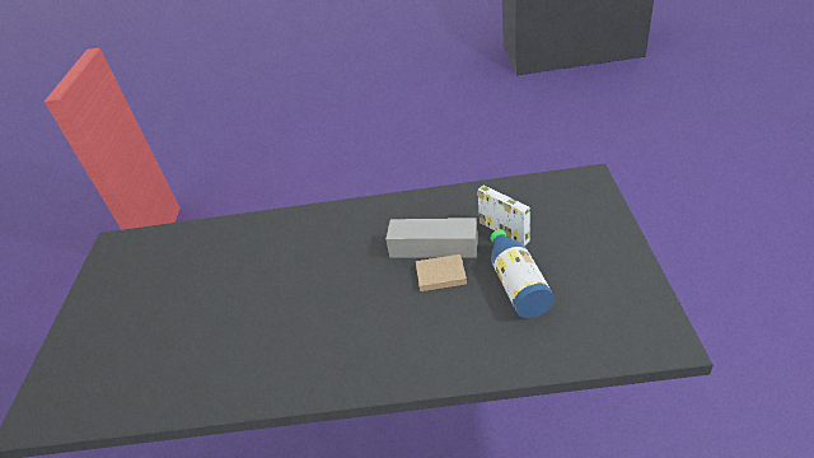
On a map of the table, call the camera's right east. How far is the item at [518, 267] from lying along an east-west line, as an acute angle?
76 deg.

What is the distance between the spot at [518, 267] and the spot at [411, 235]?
22.9 centimetres.

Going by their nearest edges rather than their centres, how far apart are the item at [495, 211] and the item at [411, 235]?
3.7 centimetres.

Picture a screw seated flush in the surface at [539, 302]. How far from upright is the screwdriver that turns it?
90 deg.

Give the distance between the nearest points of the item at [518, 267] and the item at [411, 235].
2.8 centimetres.

